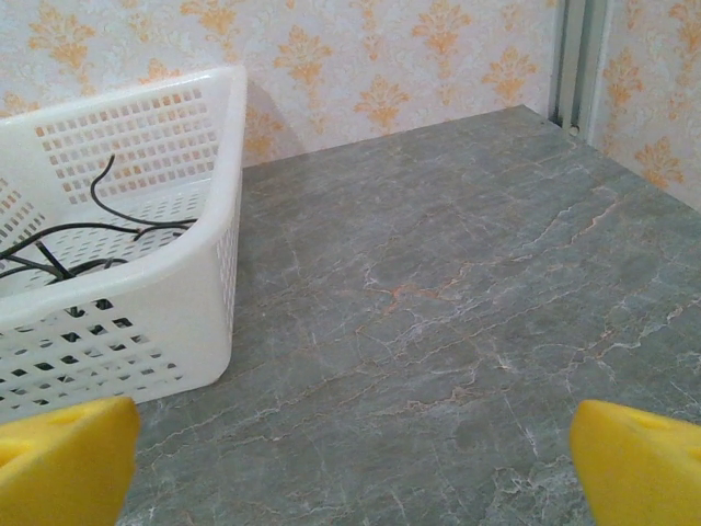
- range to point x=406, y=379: 8.6 inches
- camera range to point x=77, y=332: 6.6 inches
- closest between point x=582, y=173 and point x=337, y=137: point x=582, y=173
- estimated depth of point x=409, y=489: 6.9 inches
